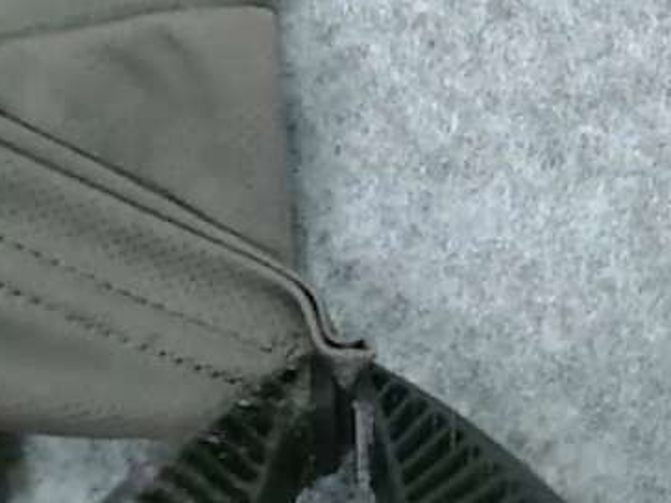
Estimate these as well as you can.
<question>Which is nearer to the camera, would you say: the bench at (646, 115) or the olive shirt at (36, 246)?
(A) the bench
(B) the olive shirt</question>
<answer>(B)</answer>
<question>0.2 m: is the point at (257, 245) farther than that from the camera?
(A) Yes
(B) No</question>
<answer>(B)</answer>
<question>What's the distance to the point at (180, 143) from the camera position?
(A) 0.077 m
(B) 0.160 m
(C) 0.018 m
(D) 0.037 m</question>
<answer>(B)</answer>
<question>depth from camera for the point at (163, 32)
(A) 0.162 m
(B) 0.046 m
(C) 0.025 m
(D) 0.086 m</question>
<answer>(A)</answer>
